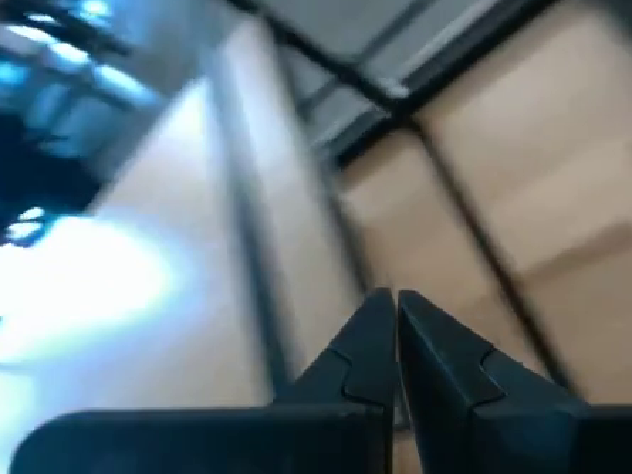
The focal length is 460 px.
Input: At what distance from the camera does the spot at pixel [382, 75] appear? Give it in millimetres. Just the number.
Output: 337
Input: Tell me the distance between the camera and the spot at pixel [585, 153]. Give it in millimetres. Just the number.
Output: 242
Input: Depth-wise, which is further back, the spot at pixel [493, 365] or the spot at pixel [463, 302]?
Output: spot at pixel [463, 302]
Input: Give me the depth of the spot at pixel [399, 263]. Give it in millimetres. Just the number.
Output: 312
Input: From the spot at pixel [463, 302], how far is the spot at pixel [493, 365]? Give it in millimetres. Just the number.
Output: 216
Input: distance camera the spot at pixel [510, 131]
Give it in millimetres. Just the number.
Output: 277
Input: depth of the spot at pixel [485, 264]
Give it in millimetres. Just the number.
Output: 269
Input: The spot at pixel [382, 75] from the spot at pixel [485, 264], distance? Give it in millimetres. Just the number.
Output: 160
